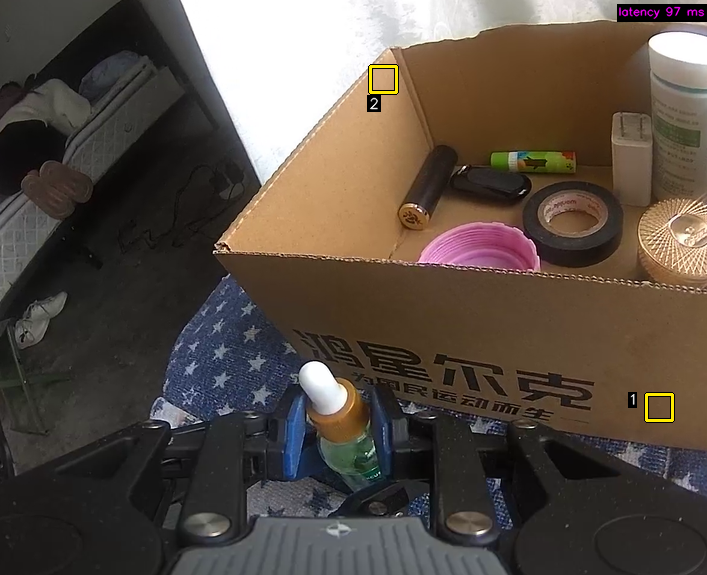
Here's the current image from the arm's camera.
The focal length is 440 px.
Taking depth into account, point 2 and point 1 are 25.3 centimetres apart.
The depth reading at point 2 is 28.0 centimetres.
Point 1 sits 13.3 centimetres from the camera.
